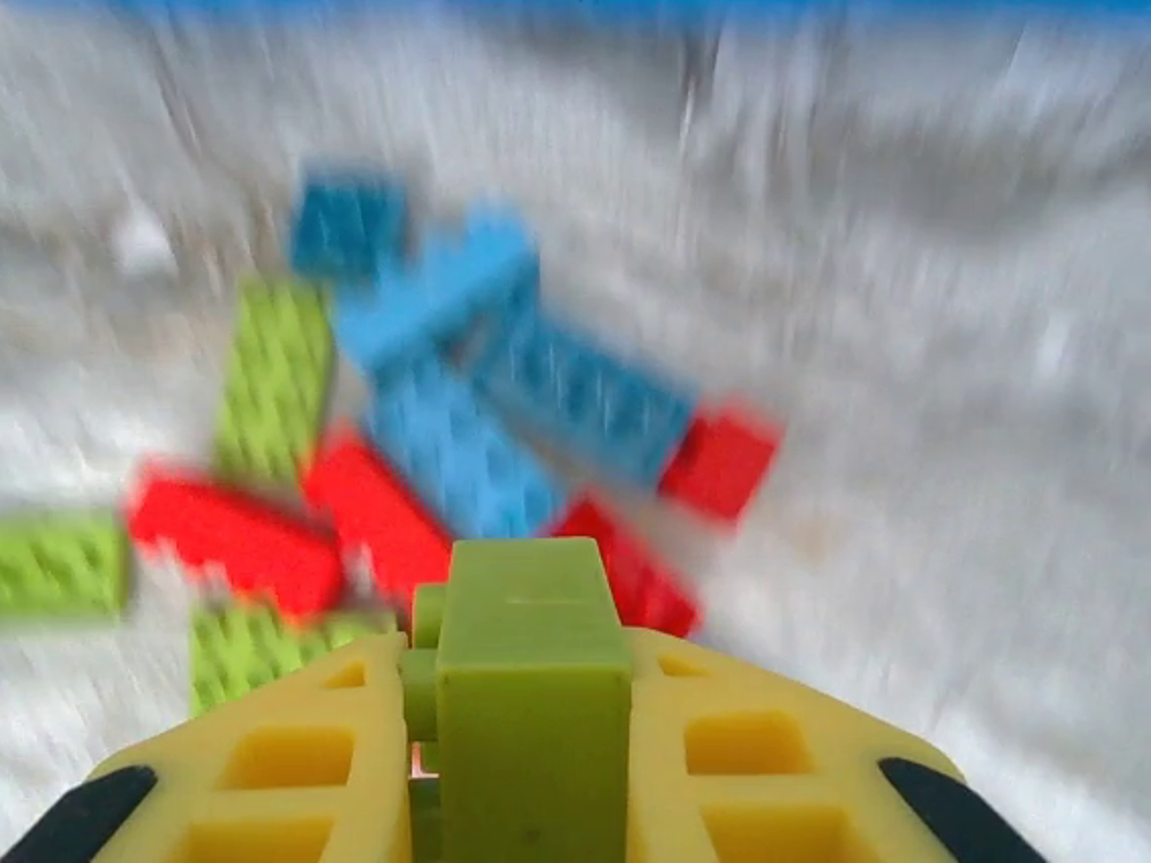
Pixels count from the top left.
If a sheet slid horizontally across the camera's lens and covered the light-blue plastic brick at (476,269) before the lime green lego at (21,567), which side did it come in from, left or right? Answer in JSON.

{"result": "right"}

Suppose the lime green lego at (21,567) leans over sideways onto the light-blue plastic brick at (476,269). Which side of the lime green lego at (21,567) should be propped, right or left, camera's view? Answer in JSON.

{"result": "right"}

If fog creeps into the image from the top edge, which of the light blue lego at (597,405) or the lime green lego at (21,567) is swallowed first? Answer in JSON.

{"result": "the light blue lego"}

